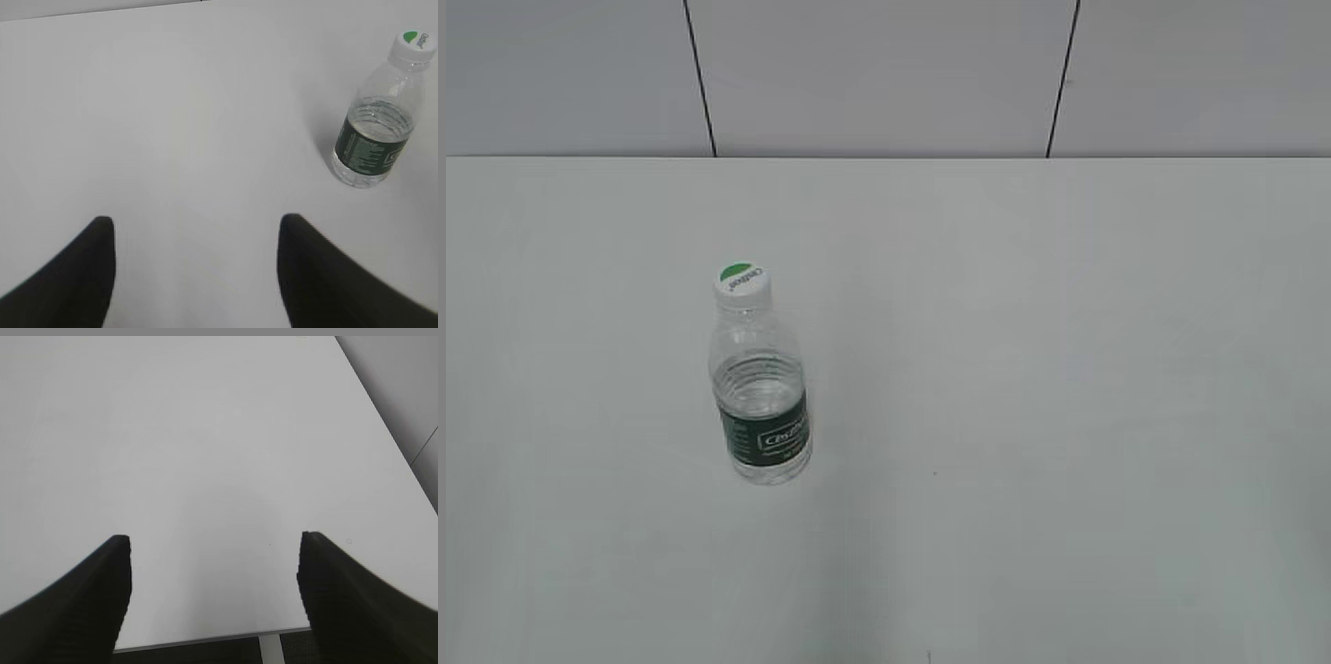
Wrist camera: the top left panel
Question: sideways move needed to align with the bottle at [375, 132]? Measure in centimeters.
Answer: The sideways correction needed to align the end effector with the bottle at [375, 132] is 16.7 cm to the right.

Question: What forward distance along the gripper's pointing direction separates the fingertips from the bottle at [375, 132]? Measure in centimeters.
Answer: The approach-axis offset between the TCP and the bottle at [375, 132] is 23.2 cm.

